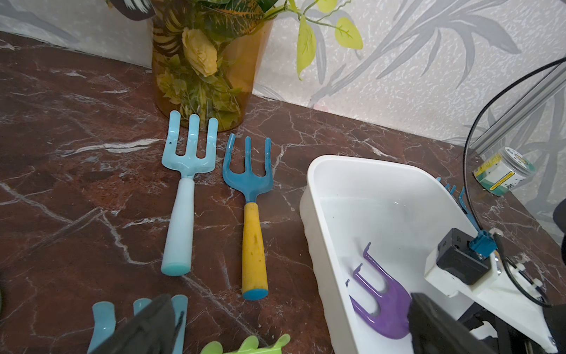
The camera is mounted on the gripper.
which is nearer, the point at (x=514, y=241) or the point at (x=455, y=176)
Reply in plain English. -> the point at (x=514, y=241)
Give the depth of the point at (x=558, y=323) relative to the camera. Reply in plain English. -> I'd say 17.9cm.
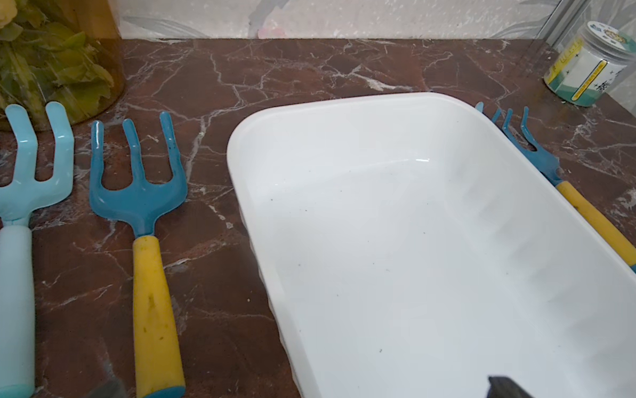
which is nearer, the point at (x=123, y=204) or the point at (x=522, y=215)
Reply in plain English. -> the point at (x=123, y=204)
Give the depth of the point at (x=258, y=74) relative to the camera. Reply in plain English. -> I'd say 41.9cm.
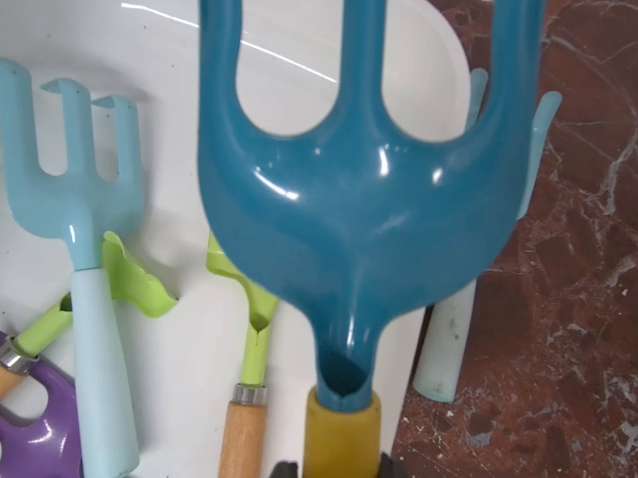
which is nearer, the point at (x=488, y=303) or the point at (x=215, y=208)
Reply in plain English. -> the point at (x=215, y=208)
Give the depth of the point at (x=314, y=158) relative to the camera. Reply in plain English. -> I'd say 8.0cm.
